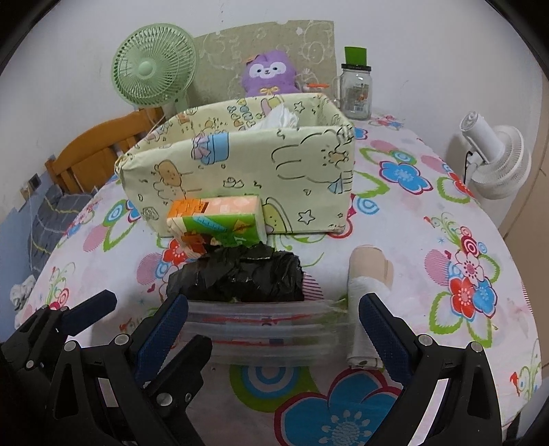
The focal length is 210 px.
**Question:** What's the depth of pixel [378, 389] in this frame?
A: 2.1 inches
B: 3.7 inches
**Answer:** B: 3.7 inches

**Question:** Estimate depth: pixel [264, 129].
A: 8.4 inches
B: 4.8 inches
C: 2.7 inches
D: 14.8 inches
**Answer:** B: 4.8 inches

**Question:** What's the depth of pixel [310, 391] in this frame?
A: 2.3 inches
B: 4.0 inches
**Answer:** B: 4.0 inches

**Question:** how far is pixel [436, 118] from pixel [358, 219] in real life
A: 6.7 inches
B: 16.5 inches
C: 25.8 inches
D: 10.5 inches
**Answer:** C: 25.8 inches

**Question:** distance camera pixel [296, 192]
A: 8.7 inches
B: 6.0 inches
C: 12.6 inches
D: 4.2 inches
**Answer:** B: 6.0 inches

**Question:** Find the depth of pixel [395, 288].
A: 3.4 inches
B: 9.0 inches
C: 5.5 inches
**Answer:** C: 5.5 inches

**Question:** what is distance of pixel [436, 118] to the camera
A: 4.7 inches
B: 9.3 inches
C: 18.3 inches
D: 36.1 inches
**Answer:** C: 18.3 inches

